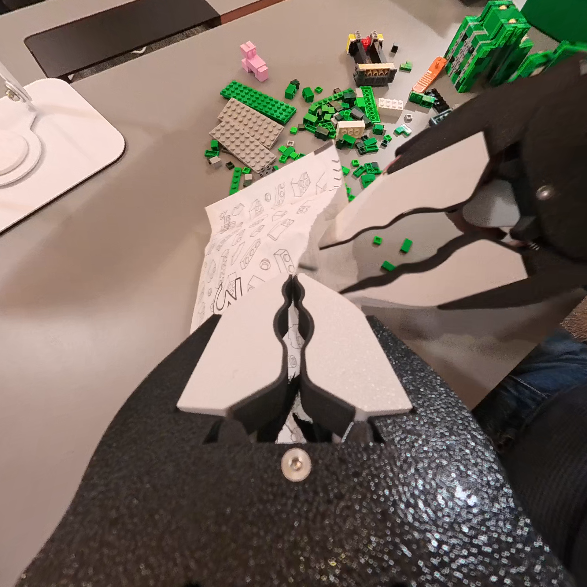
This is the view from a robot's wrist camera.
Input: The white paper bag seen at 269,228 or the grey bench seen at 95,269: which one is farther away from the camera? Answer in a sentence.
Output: Of the white paper bag seen at 269,228 and the grey bench seen at 95,269, the one farther from the camera is the grey bench.
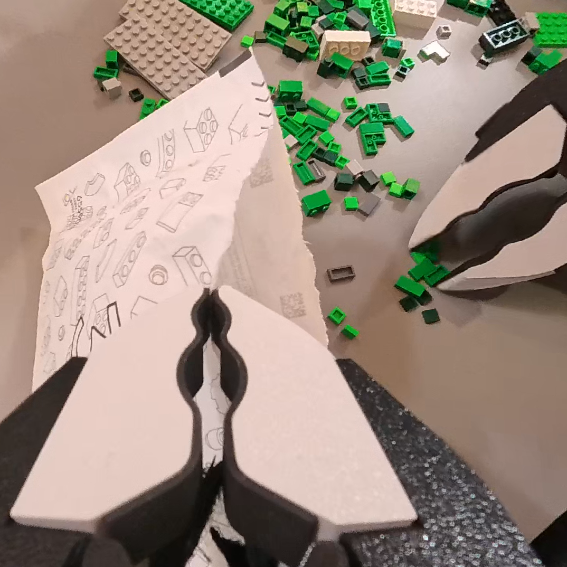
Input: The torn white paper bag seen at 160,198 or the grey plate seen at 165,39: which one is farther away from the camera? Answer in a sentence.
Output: Of the torn white paper bag seen at 160,198 and the grey plate seen at 165,39, the one farther from the camera is the grey plate.
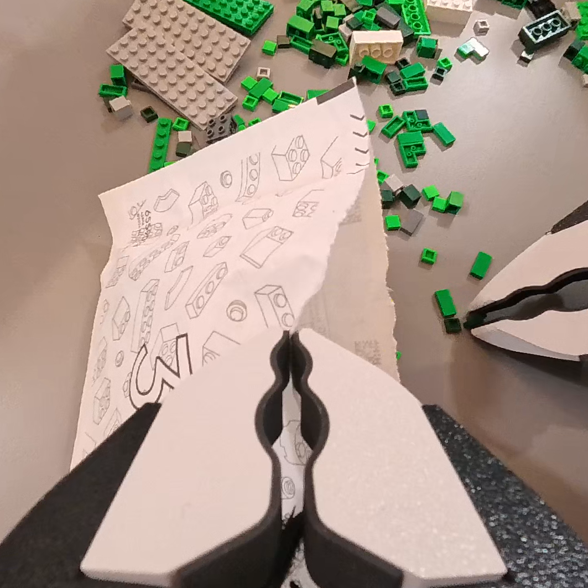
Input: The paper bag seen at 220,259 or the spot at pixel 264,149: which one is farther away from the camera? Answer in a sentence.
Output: Of the paper bag seen at 220,259 and the spot at pixel 264,149, the one farther from the camera is the spot at pixel 264,149.
